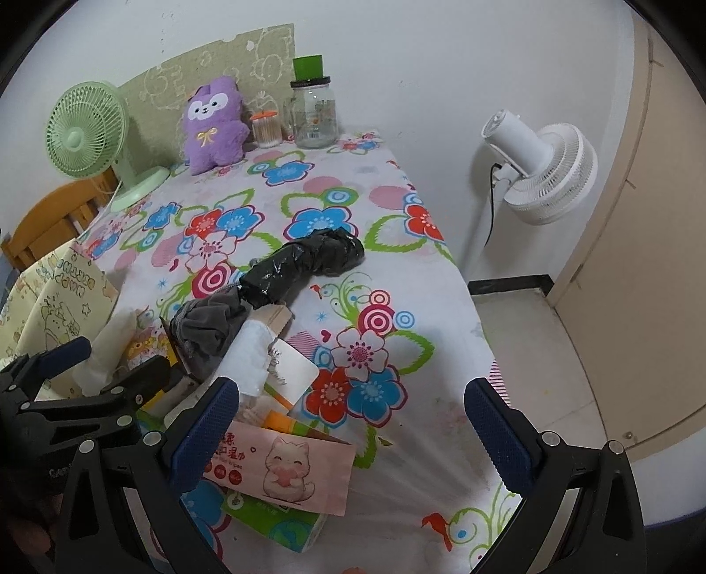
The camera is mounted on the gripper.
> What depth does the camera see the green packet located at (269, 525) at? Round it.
0.10 m
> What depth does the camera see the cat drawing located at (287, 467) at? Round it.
0.12 m
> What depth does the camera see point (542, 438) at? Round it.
0.06 m
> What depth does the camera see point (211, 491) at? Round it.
0.13 m
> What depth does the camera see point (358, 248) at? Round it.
0.23 m
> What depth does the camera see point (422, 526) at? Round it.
0.12 m
